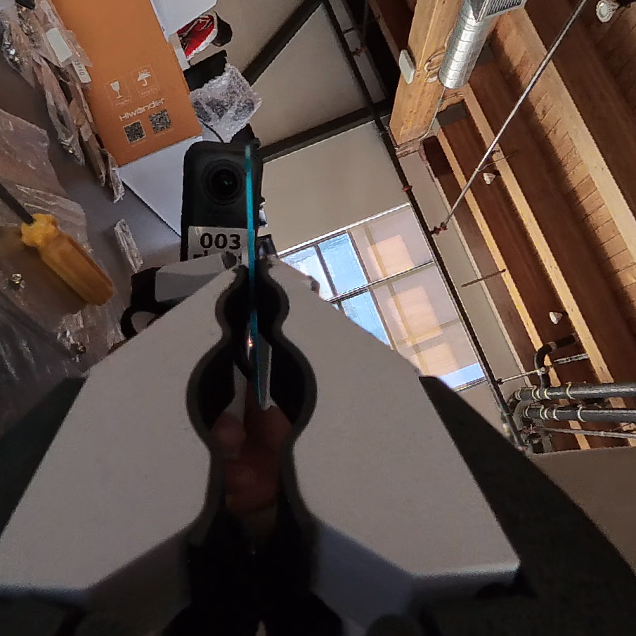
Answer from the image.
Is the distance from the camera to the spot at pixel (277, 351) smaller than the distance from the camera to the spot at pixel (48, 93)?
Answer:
yes
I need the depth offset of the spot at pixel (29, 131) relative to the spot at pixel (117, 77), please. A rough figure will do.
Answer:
around -18 centimeters
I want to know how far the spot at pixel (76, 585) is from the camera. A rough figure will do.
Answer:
around 6 centimeters
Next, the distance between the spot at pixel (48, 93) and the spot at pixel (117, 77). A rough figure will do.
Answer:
around 14 centimeters
